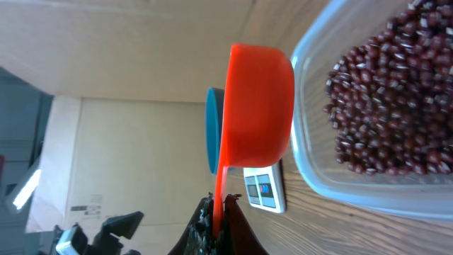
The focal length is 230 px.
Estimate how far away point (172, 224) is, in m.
1.138
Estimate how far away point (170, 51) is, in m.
0.697
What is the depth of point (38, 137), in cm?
257.5
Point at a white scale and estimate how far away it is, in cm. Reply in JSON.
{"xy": [262, 178], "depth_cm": 40.5}
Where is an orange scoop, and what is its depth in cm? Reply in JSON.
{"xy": [258, 101], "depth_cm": 9.4}
